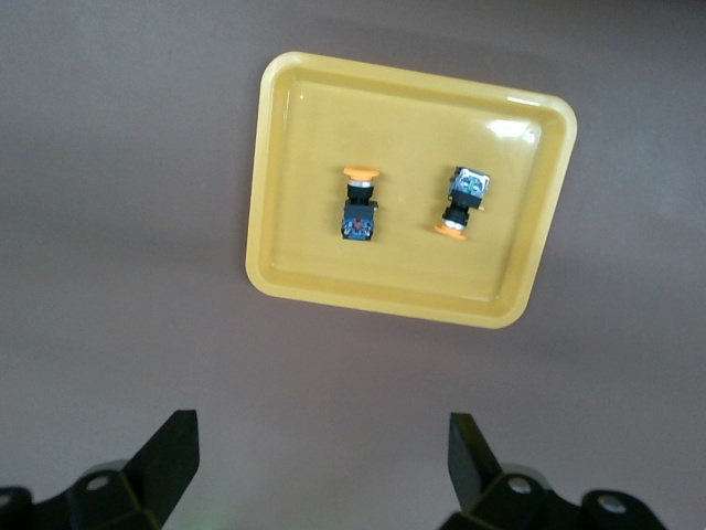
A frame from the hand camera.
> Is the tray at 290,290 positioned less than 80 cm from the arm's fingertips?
Yep.
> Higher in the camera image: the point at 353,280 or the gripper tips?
The point at 353,280.
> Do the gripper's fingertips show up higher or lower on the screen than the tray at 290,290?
Lower.
